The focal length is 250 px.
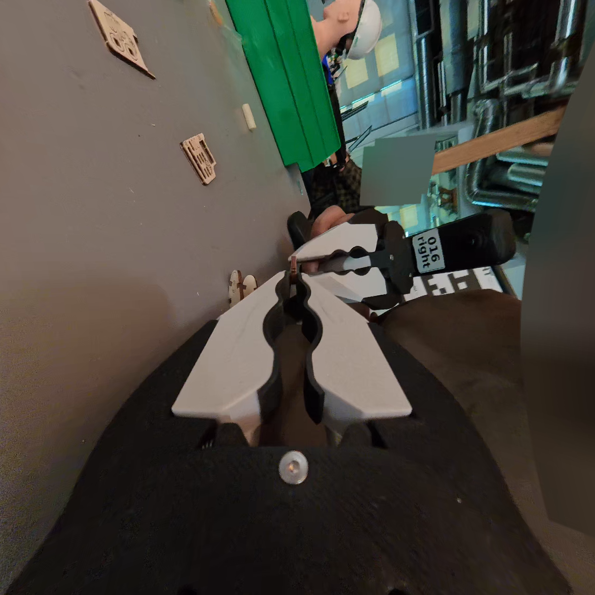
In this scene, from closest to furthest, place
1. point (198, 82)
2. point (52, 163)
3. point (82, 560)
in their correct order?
point (82, 560) → point (52, 163) → point (198, 82)

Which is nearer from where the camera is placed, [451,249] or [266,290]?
[266,290]

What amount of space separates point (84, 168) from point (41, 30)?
53 mm

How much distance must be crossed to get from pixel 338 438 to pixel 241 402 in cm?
3.6

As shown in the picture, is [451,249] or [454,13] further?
[454,13]

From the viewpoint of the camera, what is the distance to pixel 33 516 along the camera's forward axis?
6.5cm

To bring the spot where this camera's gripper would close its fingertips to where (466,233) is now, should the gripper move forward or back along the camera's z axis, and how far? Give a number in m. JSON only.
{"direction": "forward", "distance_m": 0.059}

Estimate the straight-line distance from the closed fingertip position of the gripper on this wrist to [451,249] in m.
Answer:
0.160

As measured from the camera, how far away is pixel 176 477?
4.9cm

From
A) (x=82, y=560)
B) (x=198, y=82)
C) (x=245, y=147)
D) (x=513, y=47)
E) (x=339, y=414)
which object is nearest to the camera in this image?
(x=82, y=560)

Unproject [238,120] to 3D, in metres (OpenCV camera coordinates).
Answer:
(-0.066, -0.199, 0.280)

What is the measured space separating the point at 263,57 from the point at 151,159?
1.179ft

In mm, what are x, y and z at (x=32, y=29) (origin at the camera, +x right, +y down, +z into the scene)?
(-99, -100, 93)

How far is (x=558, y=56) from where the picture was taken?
2.001 meters

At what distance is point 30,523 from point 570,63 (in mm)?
3519

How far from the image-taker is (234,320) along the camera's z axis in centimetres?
9.5

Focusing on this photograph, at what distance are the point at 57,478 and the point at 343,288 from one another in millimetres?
161

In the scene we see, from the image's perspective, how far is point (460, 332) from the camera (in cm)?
29.4

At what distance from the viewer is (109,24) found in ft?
0.416

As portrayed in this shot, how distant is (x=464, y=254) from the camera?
0.217 meters

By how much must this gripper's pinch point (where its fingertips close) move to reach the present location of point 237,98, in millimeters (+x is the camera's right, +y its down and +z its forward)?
(-71, -220, 141)

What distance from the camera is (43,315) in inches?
3.01

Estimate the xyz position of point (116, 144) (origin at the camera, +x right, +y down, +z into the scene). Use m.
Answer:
(-0.085, -0.071, 0.117)

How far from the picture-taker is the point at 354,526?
4.3cm

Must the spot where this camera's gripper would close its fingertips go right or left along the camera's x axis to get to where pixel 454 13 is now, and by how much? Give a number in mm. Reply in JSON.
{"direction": "right", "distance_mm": 2238}

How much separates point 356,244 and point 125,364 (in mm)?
169

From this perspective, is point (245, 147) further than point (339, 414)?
Yes
